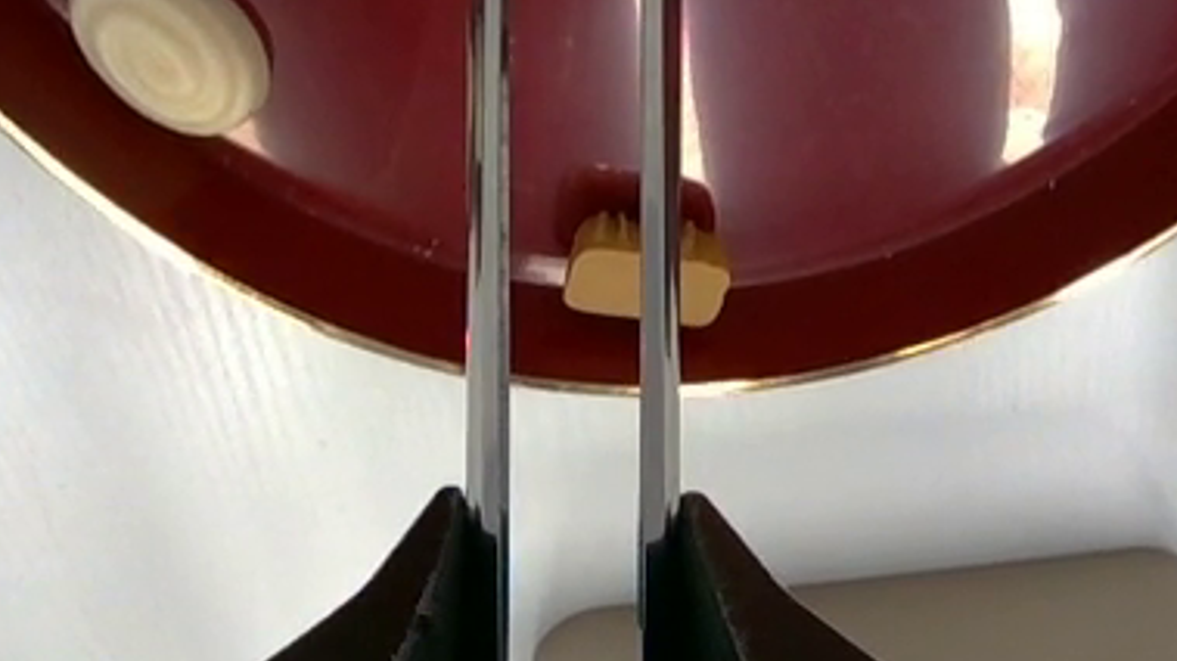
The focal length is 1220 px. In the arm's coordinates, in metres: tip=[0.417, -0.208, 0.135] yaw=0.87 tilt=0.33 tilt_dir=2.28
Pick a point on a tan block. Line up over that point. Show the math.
Tan block: at (604, 271)
Going straight down, the gripper lands at: (544, 155)
Offset right in the picture ≈ 0.011 m
Offset up in the picture ≈ -0.018 m
Picture right, in the arm's axes = (cos(yaw), sin(yaw)) = (cos(0.87), sin(0.87)) = (0.645, 0.764)
Picture up, in the arm's axes = (-sin(yaw), cos(yaw)) = (-0.764, 0.645)
Move = offset right × picture right + offset up × picture up = 0.011 × (0.645, 0.764) + (-0.018) × (-0.764, 0.645) = (0.021, -0.003) m
Goal = tip + move = (0.417, -0.208) + (0.021, -0.003) = (0.438, -0.211) m
Length of the move = √(0.021² + (-0.003)²) = 0.021 m
Lined up already (within 0.02 m)? 0.021 ≥ 0.02, so no
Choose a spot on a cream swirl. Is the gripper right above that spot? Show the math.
Cream swirl: at (169, 38)
Going straight down, the gripper lands at: (544, 155)
Offset right in the picture ≈ -0.066 m
Offset up in the picture ≈ 0.029 m
Picture right, in the arm's axes = (cos(yaw), sin(yaw)) = (cos(0.87), sin(0.87)) = (0.645, 0.764)
Picture up, in the arm's axes = (-sin(yaw), cos(yaw)) = (-0.764, 0.645)
Move = offset right × picture right + offset up × picture up = -0.066 × (0.645, 0.764) + 0.029 × (-0.764, 0.645) = (-0.065, -0.032) m
Goal = tip + move = (0.417, -0.208) + (-0.065, -0.032) = (0.352, -0.240) m
Length of the move = √((-0.065)² + (-0.032)²) = 0.072 m
Lined up (within 0.02 m)? 0.072 ≥ 0.02, so no
